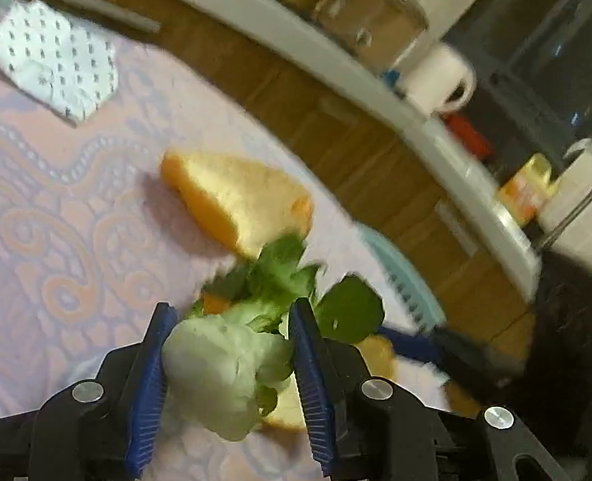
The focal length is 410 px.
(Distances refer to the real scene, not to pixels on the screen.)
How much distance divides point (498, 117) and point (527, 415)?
1.448 m

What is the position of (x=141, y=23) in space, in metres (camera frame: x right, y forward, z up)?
(-0.159, 0.372, 0.232)

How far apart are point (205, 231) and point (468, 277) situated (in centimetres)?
76.1

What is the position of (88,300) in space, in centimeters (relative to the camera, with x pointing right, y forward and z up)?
(-8.5, 15.4, -2.6)

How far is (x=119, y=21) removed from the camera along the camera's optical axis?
35.7 cm

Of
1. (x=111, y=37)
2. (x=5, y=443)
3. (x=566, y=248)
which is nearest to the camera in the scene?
(x=5, y=443)

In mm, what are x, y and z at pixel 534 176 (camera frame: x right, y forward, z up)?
(789, 1170, 190)

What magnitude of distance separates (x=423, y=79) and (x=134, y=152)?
1140mm

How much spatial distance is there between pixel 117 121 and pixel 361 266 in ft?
0.828

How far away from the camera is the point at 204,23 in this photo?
426 millimetres

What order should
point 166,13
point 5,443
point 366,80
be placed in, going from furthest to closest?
point 366,80 > point 166,13 > point 5,443

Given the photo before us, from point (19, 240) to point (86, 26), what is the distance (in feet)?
0.808

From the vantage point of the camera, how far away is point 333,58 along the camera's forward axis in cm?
59.6

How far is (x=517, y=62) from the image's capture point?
130.7cm

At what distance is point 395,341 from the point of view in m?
0.244

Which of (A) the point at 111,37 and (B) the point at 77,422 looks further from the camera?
(A) the point at 111,37

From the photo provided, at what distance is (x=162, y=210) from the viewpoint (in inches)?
8.87

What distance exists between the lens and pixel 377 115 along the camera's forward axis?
81.9 cm

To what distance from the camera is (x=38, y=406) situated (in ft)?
0.365

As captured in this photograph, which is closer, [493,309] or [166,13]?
[166,13]

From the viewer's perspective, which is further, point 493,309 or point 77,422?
point 493,309

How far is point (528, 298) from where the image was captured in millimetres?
768

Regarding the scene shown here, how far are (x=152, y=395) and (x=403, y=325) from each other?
0.325 meters
